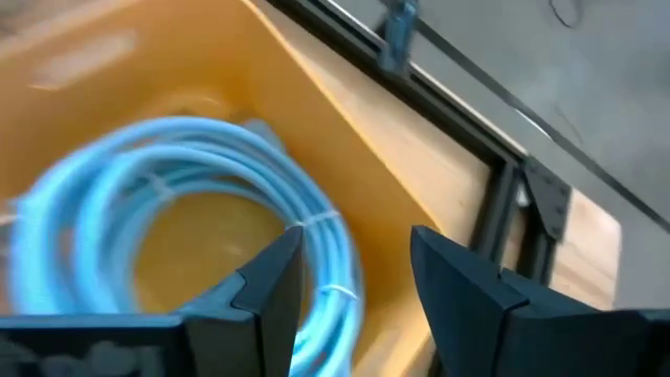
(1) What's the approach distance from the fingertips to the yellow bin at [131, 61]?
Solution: 7.8 cm.
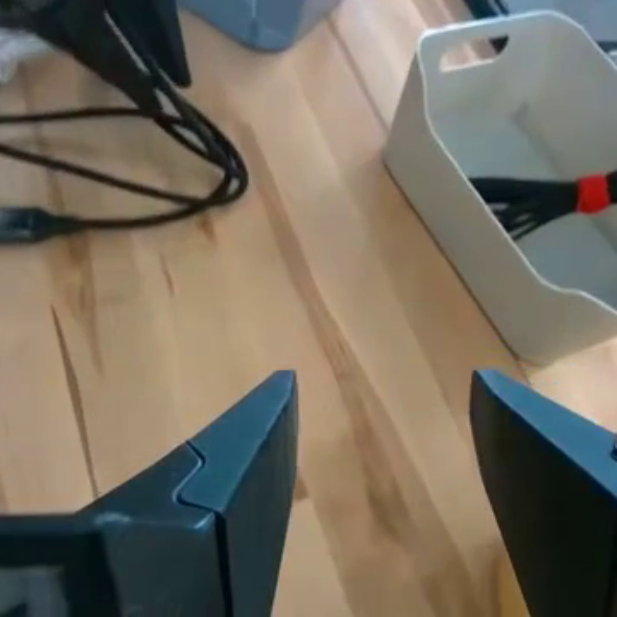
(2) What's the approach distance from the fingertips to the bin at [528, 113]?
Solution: 32.1 cm.
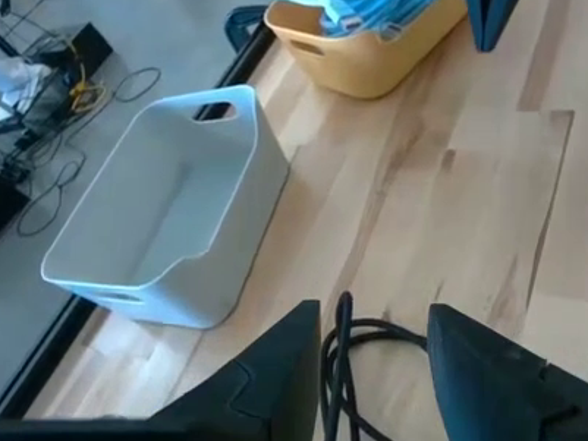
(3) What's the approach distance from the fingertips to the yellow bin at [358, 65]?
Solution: 33.6 cm.
